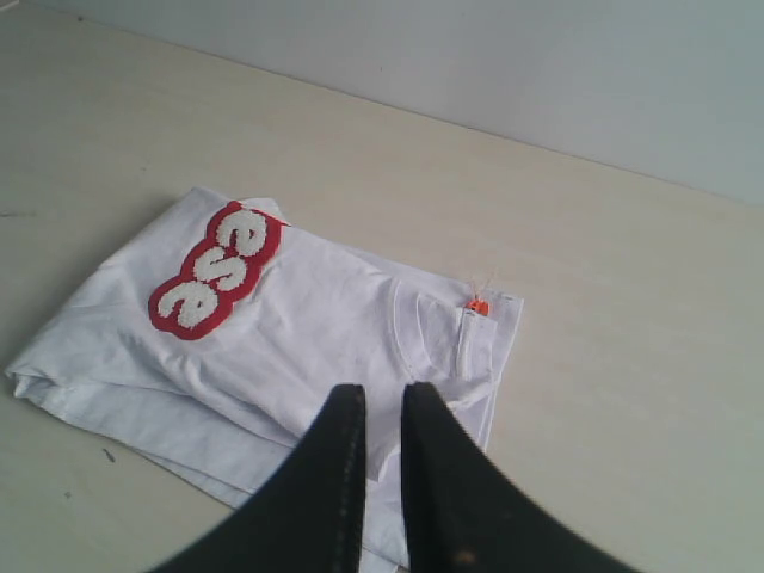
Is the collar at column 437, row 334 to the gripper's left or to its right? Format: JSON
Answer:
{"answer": "right"}
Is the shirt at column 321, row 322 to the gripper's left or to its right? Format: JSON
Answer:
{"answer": "left"}
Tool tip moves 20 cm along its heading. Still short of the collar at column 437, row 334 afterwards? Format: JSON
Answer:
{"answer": true}
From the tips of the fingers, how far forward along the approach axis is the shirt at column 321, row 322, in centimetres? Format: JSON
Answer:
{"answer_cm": 30.4}
